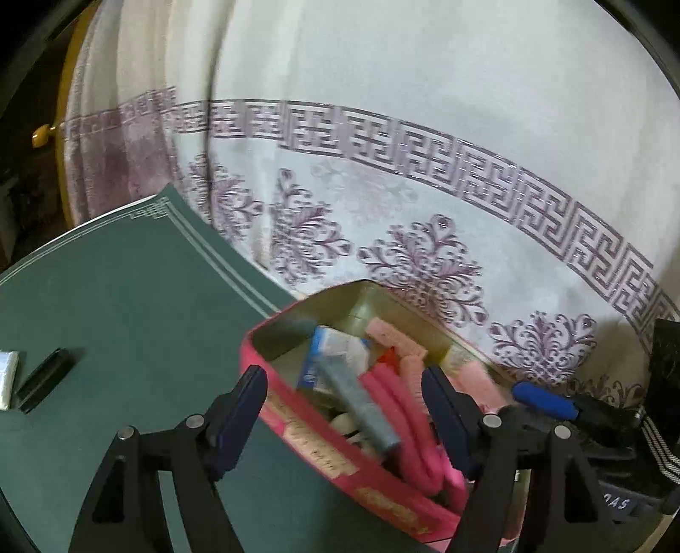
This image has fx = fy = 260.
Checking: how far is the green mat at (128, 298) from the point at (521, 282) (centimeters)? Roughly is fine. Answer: 42 cm
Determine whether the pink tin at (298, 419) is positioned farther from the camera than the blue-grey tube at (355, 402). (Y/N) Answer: N
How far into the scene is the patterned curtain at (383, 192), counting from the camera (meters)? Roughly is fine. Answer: 0.22 m
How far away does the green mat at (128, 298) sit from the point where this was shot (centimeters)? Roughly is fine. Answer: 24 cm
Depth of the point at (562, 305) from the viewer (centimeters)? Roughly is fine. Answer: 16 cm
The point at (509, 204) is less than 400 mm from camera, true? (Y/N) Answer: Y
